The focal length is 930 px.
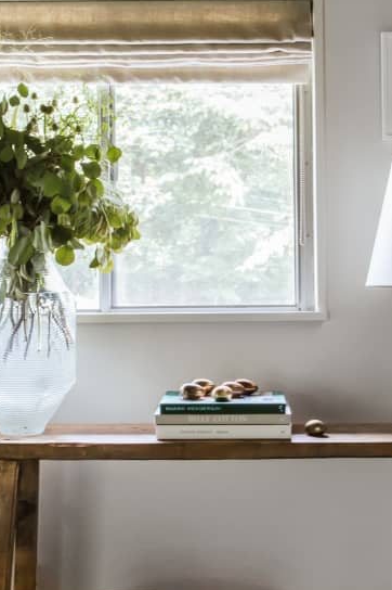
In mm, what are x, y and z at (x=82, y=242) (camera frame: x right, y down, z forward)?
(-294, -138, 2449)

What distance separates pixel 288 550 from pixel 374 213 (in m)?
0.97

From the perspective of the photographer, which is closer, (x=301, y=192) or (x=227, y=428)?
(x=227, y=428)

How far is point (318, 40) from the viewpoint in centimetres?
256

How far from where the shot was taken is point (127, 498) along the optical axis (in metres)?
2.64

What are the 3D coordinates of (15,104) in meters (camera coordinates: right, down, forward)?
(-0.43, -0.46, 2.25)

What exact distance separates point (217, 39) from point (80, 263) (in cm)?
74

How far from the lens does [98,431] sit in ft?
7.87

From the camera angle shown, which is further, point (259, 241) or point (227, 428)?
point (259, 241)

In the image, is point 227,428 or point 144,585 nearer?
point 227,428

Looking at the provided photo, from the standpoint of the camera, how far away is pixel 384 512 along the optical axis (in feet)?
8.51

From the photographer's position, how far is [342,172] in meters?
2.57

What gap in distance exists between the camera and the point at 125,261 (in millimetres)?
2705

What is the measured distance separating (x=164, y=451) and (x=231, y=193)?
84 cm

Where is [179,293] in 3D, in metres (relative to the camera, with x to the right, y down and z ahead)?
(-0.05, -0.01, 2.70)

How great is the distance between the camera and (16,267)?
2262mm

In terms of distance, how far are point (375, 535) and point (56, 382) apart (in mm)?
1000

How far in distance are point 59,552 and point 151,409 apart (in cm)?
47

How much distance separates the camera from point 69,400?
2.64 meters

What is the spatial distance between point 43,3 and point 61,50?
142 millimetres

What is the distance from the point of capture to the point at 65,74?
8.55 ft
